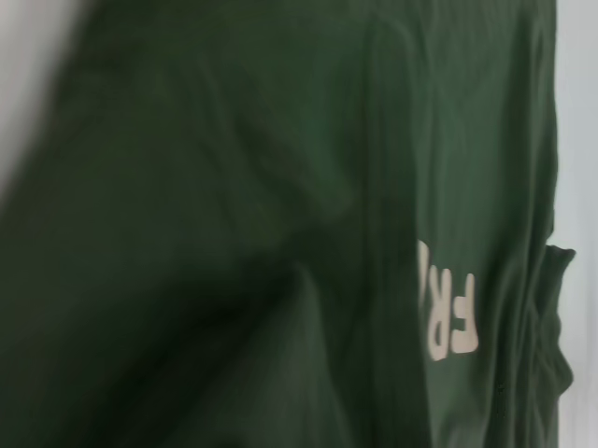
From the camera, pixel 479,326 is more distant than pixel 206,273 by 18.2 cm.
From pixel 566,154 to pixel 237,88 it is 47.3 cm.
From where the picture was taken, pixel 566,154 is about 55.5 cm away.
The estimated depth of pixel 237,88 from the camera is 17.6 cm.
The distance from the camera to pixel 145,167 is 14.6 cm.
